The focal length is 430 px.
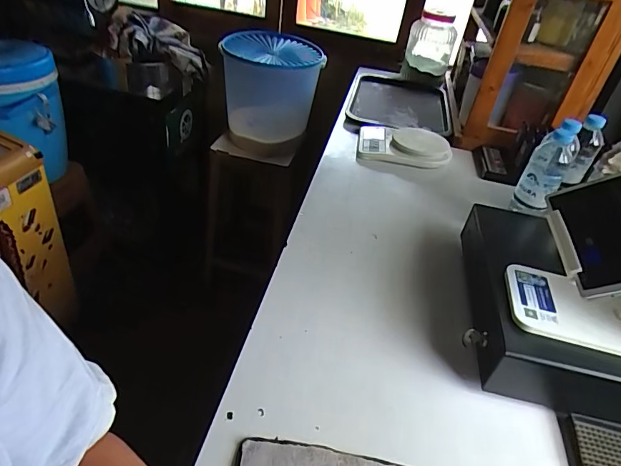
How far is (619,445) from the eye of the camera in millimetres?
528

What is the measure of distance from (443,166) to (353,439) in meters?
0.736

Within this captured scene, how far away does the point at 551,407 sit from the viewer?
21.75 inches

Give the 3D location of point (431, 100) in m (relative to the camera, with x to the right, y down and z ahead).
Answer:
(0.408, -0.446, 1.457)

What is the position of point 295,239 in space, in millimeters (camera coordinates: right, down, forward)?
(-26, 12, 767)

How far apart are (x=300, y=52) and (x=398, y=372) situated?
48.20 inches

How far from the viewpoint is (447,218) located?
90.2 centimetres

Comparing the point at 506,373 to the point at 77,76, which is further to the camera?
the point at 77,76

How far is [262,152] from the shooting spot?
1.519m

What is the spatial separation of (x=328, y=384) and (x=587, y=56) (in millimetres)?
981

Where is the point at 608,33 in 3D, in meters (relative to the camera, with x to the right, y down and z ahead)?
(0.681, -0.455, 0.991)

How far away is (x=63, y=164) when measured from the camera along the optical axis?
152.8cm

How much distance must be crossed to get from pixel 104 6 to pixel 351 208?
4.004 ft

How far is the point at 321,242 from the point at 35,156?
942 mm

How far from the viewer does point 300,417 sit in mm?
515

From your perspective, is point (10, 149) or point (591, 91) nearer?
point (591, 91)

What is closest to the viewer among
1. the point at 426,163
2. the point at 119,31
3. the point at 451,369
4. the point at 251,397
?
the point at 251,397

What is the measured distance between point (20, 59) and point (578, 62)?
1496mm

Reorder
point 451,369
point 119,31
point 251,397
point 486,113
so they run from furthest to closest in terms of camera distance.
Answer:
point 119,31 > point 486,113 > point 451,369 > point 251,397

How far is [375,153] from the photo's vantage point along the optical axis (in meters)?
1.056

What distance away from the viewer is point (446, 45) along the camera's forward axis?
61.72 inches

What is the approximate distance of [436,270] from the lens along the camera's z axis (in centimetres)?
74.9

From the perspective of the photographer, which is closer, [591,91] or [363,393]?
[363,393]
